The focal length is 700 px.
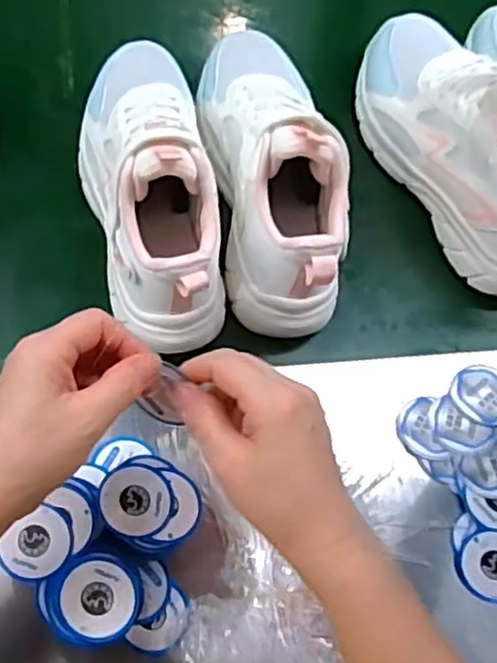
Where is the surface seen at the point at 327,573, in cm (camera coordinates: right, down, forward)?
(3.7, 11.9, 34.2)

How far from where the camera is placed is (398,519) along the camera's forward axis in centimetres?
50.2

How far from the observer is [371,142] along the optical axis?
0.660m

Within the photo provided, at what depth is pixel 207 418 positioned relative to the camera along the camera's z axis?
0.371 m

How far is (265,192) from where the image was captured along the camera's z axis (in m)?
0.515

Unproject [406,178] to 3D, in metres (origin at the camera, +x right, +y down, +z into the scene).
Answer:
(0.125, -0.123, 0.638)

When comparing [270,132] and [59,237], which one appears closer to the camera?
[270,132]

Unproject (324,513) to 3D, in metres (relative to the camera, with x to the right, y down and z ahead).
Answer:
(0.035, 0.089, 0.342)

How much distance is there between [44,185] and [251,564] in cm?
35.2

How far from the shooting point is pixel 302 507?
0.340 metres

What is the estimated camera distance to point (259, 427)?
1.152ft

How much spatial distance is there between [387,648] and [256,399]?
0.436ft

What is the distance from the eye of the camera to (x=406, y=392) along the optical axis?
0.546 m

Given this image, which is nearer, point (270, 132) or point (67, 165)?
point (270, 132)

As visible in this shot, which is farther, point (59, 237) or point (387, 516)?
point (59, 237)

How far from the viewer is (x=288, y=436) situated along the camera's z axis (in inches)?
13.59

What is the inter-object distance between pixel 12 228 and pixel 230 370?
295 millimetres

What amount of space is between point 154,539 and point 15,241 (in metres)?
0.283

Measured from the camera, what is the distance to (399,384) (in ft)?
1.803

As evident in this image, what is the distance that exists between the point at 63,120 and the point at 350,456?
0.371 metres

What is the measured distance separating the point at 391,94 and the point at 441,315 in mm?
189
